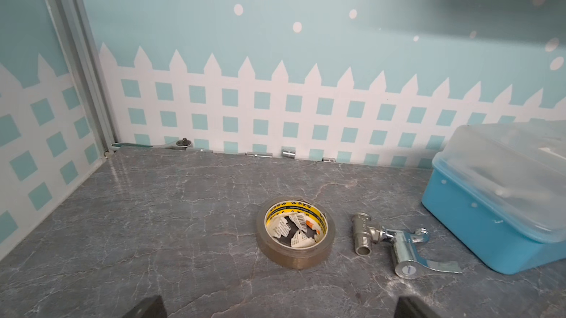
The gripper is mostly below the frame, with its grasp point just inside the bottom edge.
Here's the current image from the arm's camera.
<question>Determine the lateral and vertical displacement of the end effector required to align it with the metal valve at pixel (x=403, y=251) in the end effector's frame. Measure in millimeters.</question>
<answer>149mm right / 113mm down</answer>
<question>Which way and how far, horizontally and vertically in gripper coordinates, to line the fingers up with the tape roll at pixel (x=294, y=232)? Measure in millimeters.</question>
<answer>25mm right / 107mm down</answer>
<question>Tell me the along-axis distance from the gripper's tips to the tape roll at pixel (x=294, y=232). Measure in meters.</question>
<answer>0.178m</answer>
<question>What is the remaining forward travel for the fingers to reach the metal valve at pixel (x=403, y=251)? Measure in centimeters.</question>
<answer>15.1cm</answer>
